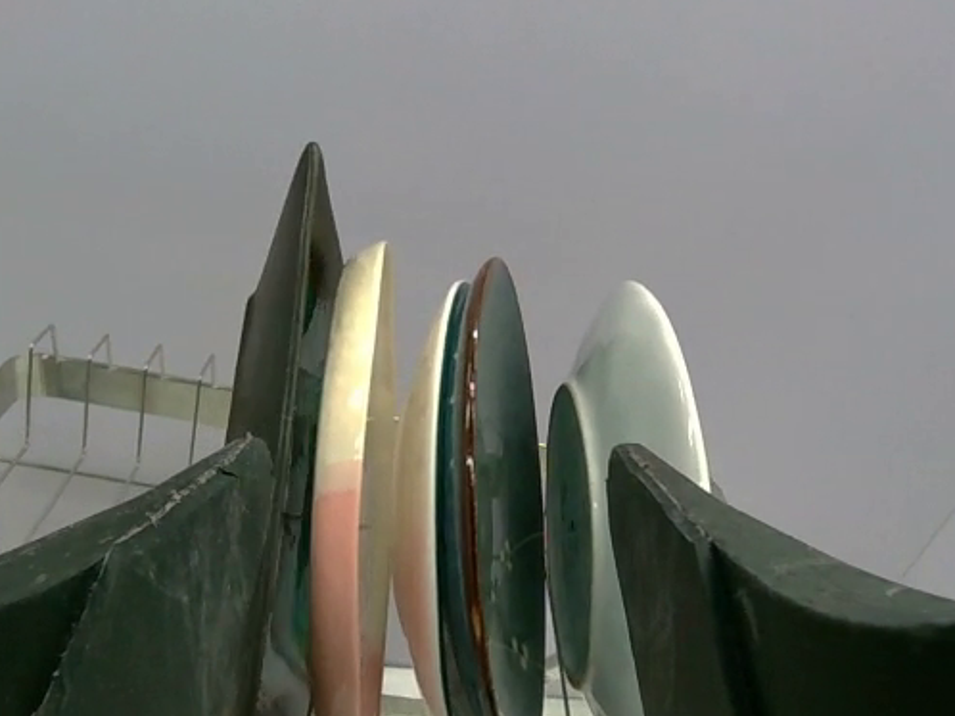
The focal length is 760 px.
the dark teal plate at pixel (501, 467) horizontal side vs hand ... Right.
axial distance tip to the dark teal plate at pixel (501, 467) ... 2.3 in.
